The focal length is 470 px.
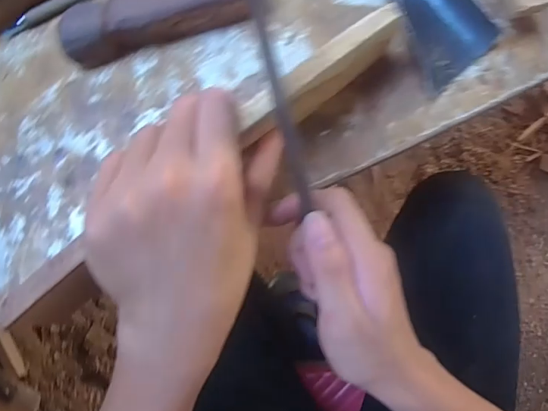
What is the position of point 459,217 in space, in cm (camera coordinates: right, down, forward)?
(20.3, 1.8, 49.1)

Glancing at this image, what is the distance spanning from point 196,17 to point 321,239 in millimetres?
183

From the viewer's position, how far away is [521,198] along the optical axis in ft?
3.420

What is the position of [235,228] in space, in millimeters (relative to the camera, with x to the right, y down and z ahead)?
(-19, 11, 226)

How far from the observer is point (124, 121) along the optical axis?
325 mm

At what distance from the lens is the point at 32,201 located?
12.52 inches

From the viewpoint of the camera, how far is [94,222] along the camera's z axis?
0.663 ft

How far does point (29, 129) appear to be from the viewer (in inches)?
12.87

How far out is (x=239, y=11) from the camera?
0.332m

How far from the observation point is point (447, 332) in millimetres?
465

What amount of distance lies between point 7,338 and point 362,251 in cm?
106.8

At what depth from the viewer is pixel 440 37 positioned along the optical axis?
321mm

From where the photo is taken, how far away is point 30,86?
0.333 m

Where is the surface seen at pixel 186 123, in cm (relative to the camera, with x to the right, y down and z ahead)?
(-4.3, -3.8, 21.9)
